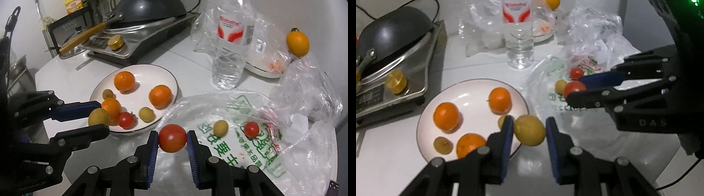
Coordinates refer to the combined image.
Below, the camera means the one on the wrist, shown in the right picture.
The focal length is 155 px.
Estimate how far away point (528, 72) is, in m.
0.344
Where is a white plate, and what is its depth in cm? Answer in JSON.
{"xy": [479, 84], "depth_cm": 27.0}
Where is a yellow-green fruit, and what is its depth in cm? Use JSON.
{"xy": [530, 130], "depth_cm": 11.1}
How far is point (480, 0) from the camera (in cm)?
32.0
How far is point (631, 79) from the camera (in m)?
0.146
